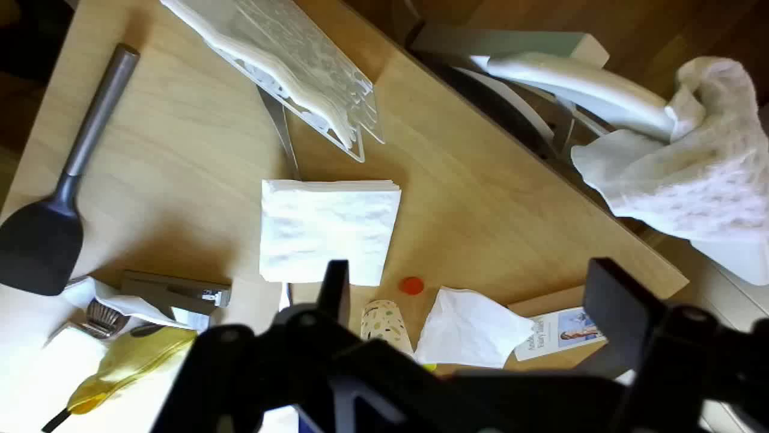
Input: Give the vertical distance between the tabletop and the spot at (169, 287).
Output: 16 mm
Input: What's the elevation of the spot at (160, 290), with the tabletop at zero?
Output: 26 mm
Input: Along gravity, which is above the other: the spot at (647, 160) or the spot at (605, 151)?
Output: The spot at (647, 160)
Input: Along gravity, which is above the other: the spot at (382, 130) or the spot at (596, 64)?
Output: The spot at (596, 64)
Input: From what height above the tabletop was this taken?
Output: 497 mm
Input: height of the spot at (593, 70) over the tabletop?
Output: 167 mm
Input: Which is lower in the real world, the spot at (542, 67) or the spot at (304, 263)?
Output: The spot at (304, 263)
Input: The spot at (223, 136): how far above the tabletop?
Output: 0 mm
